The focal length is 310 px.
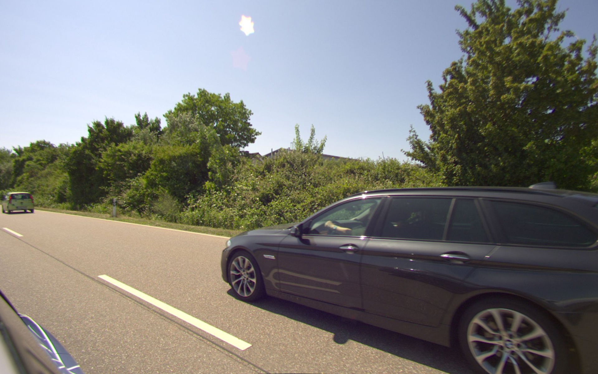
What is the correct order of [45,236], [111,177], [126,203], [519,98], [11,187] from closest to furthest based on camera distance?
[519,98] < [45,236] < [126,203] < [111,177] < [11,187]

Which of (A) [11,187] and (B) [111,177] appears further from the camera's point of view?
(A) [11,187]

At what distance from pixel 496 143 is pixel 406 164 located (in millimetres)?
5826

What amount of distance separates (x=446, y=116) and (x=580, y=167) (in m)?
3.34

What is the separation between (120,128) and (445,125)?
29.5 metres

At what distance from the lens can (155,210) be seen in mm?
17352

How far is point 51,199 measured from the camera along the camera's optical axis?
34.4m

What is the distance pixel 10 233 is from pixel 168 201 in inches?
302

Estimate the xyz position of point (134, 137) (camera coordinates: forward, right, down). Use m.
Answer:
(27.21, -14.02, -4.13)

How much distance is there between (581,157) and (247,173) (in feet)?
48.4

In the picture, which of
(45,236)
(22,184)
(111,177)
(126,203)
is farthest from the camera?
(22,184)

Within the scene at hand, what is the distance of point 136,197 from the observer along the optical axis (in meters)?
20.9

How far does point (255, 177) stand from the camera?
1740 cm

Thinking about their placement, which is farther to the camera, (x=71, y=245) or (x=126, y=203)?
(x=126, y=203)

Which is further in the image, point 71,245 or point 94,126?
point 94,126

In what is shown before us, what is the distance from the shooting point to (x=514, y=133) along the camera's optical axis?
7948mm

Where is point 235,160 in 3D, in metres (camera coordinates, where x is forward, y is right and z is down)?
(20.93, -3.97, -1.70)

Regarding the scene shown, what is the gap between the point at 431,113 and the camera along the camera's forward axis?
9.78 m

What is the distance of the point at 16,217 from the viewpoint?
67.5 ft

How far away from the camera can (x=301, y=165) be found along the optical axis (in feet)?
52.5

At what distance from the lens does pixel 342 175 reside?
13769 mm

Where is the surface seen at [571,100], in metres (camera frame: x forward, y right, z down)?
(8.04, 7.16, -2.15)

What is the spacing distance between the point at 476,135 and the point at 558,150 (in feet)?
6.21
